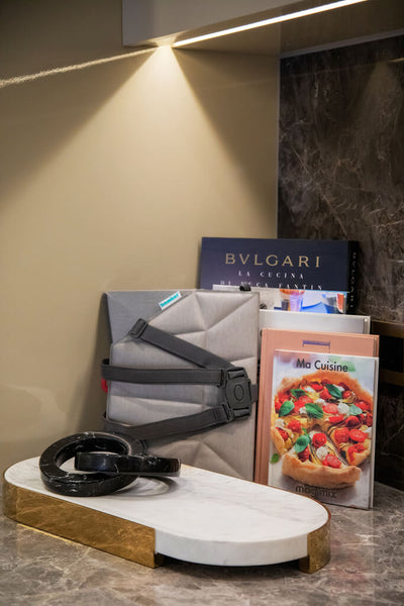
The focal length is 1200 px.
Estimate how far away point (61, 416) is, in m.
2.055
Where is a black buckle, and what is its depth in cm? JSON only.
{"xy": [237, 393], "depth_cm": 194.6}
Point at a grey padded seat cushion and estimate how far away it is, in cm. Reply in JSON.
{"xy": [180, 400], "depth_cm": 196.7}
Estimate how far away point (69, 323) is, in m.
2.046
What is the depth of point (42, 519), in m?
1.776
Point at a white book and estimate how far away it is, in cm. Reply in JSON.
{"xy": [314, 321], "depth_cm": 197.5}
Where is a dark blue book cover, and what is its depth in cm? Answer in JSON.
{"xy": [280, 264], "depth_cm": 211.6}
